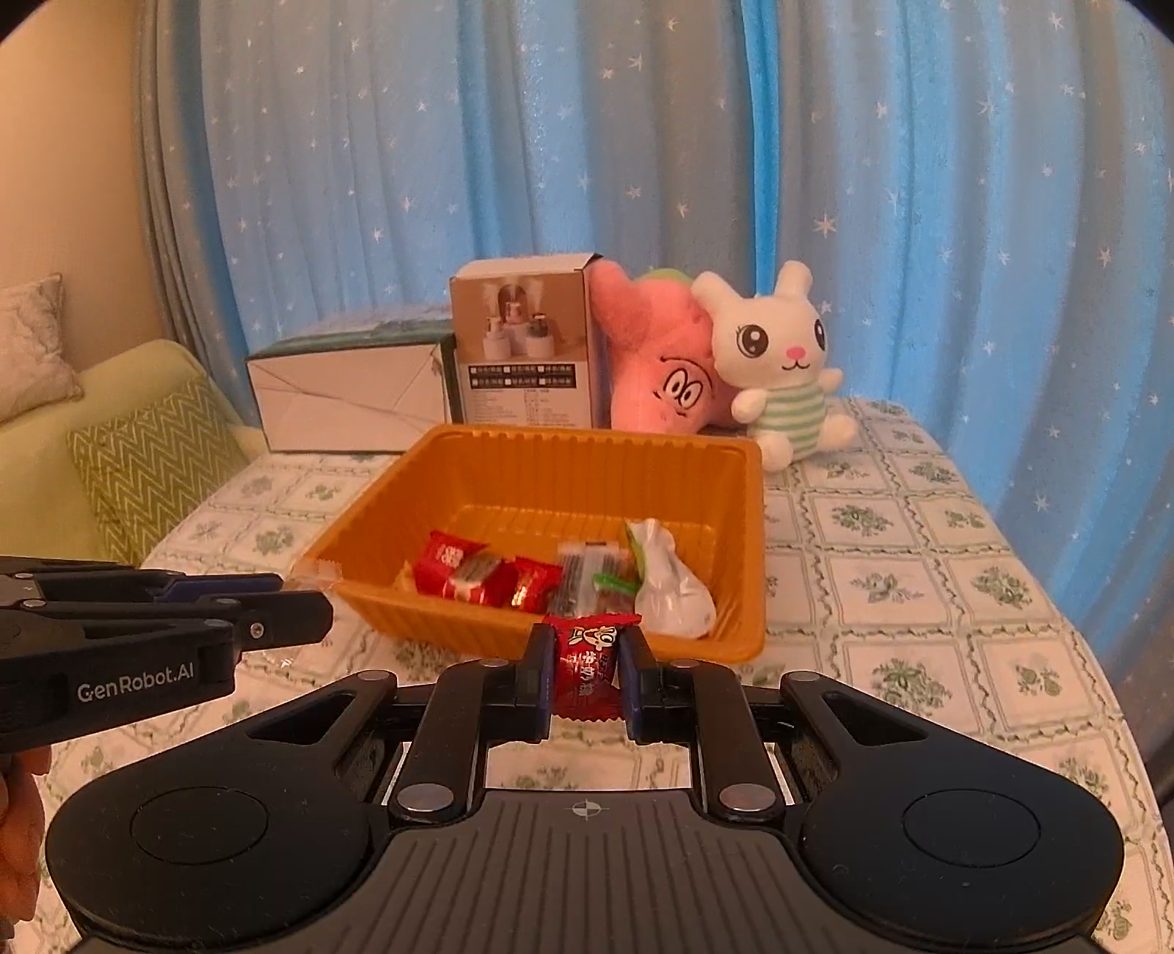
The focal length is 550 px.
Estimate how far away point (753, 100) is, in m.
0.500
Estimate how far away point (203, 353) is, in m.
1.203
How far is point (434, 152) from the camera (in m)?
0.728
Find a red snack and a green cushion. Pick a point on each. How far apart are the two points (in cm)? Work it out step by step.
Red snack: at (585, 664), depth ≈ 12.9 cm
Green cushion: at (148, 465), depth ≈ 92.2 cm
Offset across the image ≈ 97.0 cm
Depth offset = 92.2 − 12.9 = 79.3 cm
Distance = √(offset across the image² + depth offset²) = √(97.0² + 79.3²) = 125.3 cm
